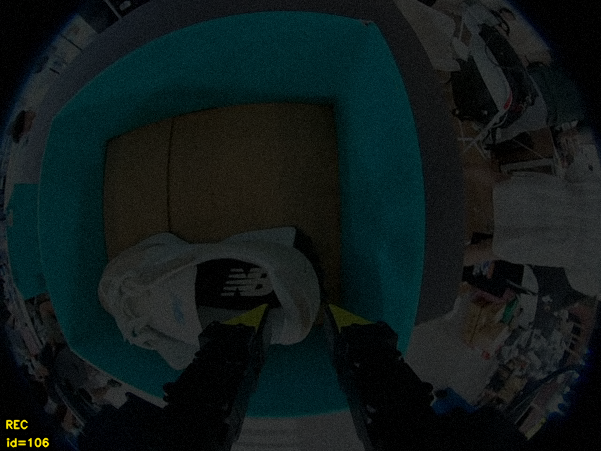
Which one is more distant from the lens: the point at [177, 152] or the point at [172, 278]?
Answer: Looks like the point at [177, 152].
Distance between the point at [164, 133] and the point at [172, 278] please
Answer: Roughly 0.202 m in a straight line.
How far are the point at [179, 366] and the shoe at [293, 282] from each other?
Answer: Looks like 0.113 m.
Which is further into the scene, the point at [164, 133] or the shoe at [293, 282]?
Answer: The point at [164, 133], I'd say.
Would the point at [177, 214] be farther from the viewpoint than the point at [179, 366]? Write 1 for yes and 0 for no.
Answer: 1
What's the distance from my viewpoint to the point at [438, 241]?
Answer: Looks like 0.249 m.
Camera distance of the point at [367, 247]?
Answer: The point at [367, 247] sits about 0.158 m away.
